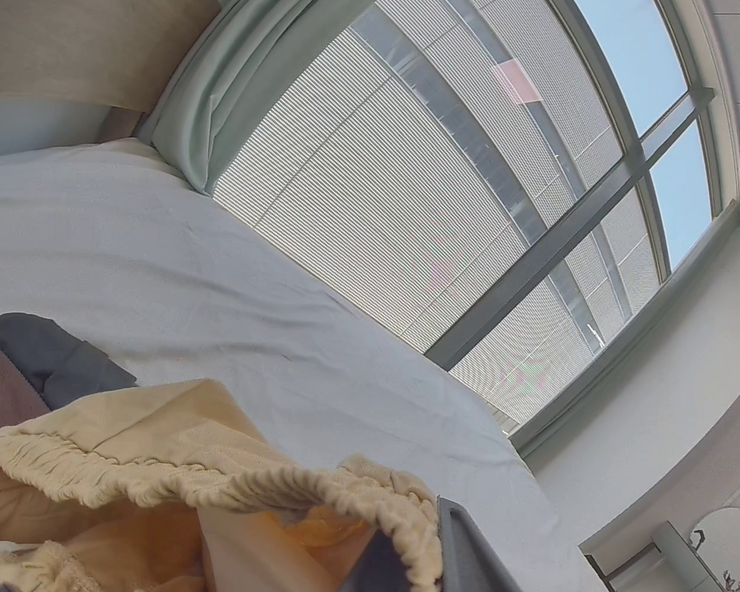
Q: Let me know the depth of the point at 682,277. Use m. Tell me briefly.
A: The point at 682,277 sits 1.495 meters from the camera.
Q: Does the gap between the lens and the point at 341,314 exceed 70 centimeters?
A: Yes
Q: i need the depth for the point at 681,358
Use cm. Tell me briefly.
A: From the viewpoint of this photo, the point at 681,358 is 135.2 centimeters away.
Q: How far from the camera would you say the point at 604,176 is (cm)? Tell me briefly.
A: Looking through the camera, the point at 604,176 is about 136.7 centimeters away.
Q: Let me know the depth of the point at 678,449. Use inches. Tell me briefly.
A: The point at 678,449 appears at a camera distance of 42.9 inches.
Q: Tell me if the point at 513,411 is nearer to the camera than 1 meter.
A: No
